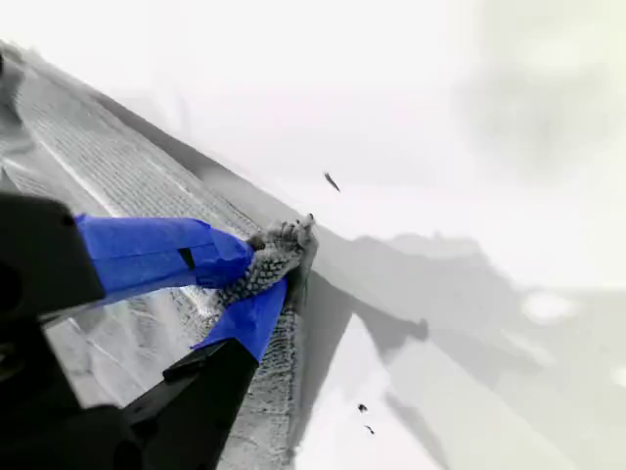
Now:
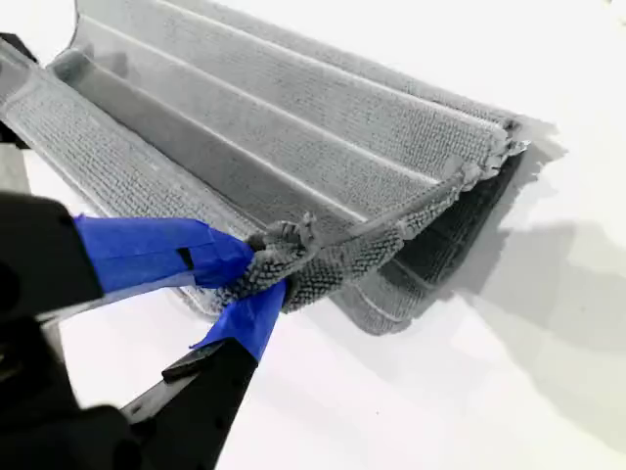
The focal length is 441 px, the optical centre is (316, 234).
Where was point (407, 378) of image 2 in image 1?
out of view
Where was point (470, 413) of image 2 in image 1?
out of view
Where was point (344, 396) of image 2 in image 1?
out of view
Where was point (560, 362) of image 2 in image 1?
out of view
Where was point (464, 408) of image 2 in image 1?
out of view
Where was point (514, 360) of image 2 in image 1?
out of view
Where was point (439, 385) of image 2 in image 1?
out of view
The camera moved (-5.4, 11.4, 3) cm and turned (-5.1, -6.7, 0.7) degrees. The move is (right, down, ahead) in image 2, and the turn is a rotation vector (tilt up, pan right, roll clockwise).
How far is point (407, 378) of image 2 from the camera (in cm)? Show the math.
Same point in image 1: out of view, so can't triangulate
Estimated depth ~ 22.6 cm
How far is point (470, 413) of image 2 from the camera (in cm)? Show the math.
Same point in image 1: out of view, so can't triangulate
Estimated depth ~ 21.0 cm
